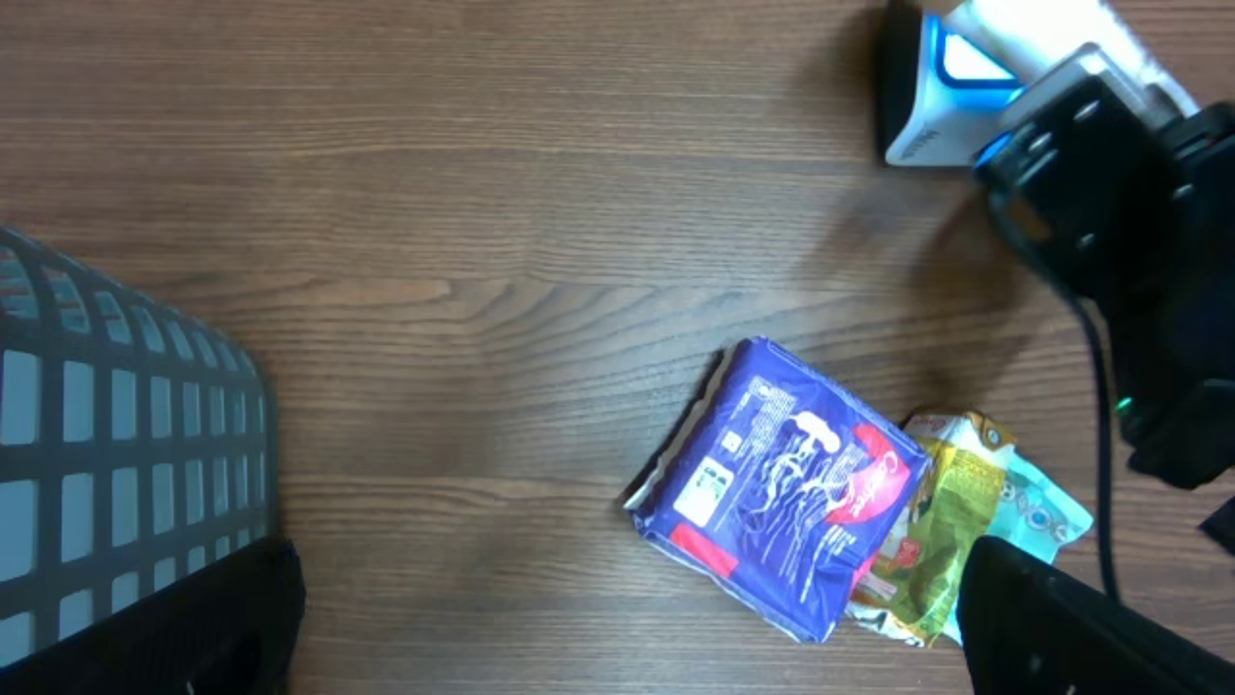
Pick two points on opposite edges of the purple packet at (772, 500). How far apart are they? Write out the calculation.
True size: about 12.6 cm
Edge pixels: (718, 583), (844, 391)
Size in the image = sqrt((844 - 718)^2 + (583 - 391)^2) = 230 px
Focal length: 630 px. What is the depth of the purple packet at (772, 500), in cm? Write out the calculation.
Depth = focal length * true size / size in the image = 630 * 12.6 / 230 = 34.5 cm
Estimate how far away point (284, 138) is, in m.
0.406
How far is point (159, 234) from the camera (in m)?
0.394
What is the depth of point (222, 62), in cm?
41.0
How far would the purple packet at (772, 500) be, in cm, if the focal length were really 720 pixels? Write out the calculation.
Depth = focal length * true size / size in the image = 720 * 12.6 / 230 = 39.4 cm
